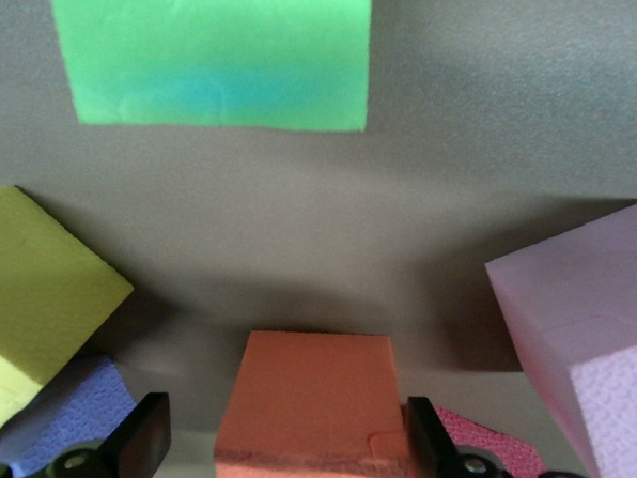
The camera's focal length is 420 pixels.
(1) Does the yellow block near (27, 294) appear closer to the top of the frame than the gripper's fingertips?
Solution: yes
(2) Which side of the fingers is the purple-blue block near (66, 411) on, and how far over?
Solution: left by 8.5 centimetres
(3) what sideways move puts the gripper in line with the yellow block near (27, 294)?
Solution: left by 8.2 centimetres
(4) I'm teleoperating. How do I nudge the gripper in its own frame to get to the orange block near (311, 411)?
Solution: right by 0.9 centimetres, up by 1.4 centimetres, back by 2.5 centimetres
